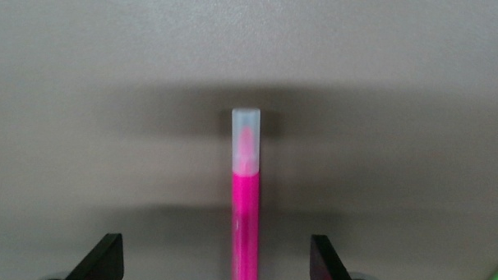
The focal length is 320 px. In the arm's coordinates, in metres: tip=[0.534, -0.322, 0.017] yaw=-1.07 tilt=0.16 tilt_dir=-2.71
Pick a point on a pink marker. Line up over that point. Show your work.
Pink marker: pixel (246, 237)
Where the gripper would land: (220, 214)
Error right in the image ≈ 0.014 m
Error up in the image ≈ -0.011 m
Image right, in the arm's axes = (cos(yaw), sin(yaw)) = (cos(-1.07), sin(-1.07)) = (0.480, -0.877)
Image up, in the arm's axes = (-sin(yaw), cos(yaw)) = (0.877, 0.480)
Move = error right × image right + error up × image up = 0.014 × (0.480, -0.877) + (-0.011) × (0.877, 0.480) = (-0.003, -0.018) m
Target = tip + move = (0.534, -0.322) + (-0.003, -0.018) = (0.531, -0.340) m
Length of the move = √((-0.003)² + (-0.018)²) = 0.018 m
Lined up before moving (within 0.02 m)? 0.018 < 0.02, so yes
